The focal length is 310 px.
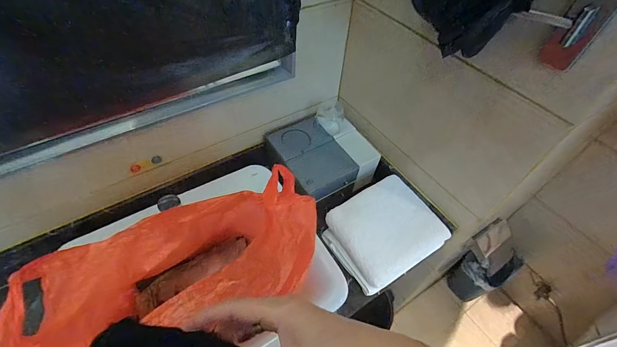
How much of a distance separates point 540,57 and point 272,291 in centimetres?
57.2

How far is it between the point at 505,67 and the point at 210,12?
0.583 meters

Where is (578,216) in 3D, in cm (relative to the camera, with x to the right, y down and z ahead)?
(96.3, 15.3, 109.3)

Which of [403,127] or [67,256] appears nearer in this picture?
[67,256]

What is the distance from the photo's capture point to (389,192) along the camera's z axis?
0.839m

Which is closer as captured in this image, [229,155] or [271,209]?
[271,209]

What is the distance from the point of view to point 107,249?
503 mm

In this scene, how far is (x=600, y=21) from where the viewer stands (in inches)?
15.89

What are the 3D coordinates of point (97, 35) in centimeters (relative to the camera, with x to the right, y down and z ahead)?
(-40.4, -26.3, 59.1)

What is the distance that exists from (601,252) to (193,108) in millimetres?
1381

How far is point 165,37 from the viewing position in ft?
2.141

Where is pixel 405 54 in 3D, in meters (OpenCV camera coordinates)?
(0.231, -0.284, 0.736)

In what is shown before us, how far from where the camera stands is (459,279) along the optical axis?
1.452 meters

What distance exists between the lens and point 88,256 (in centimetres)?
48.6

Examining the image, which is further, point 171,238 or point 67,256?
point 171,238

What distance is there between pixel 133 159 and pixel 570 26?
0.850m

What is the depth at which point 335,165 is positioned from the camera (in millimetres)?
857

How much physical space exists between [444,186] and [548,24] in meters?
0.424

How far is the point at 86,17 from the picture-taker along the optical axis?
0.565 metres

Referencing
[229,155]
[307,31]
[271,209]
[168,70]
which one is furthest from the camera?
[229,155]

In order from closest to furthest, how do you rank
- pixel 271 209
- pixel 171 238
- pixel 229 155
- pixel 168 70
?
pixel 271 209
pixel 171 238
pixel 168 70
pixel 229 155

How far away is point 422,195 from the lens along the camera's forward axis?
2.762 feet

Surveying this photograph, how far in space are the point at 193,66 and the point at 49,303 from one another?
1.696 feet
